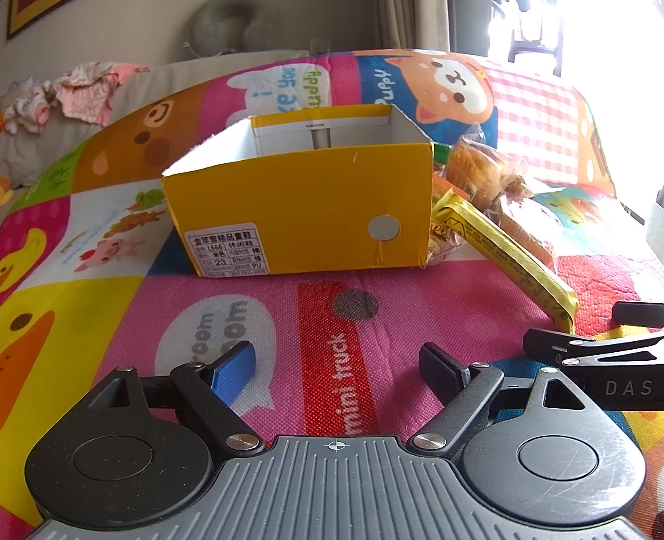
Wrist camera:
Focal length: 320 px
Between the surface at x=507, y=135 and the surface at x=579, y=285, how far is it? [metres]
about 0.270 m
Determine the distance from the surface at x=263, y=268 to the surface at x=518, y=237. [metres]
about 0.184 m
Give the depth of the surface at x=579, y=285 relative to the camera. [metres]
about 0.202 m
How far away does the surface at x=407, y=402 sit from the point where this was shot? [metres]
about 0.135 m
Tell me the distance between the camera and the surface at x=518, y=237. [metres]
about 0.207 m
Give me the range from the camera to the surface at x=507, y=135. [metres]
about 0.372 m
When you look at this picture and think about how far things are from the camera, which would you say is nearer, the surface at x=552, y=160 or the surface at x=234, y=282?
the surface at x=234, y=282
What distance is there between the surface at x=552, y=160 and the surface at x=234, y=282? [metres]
about 0.489 m
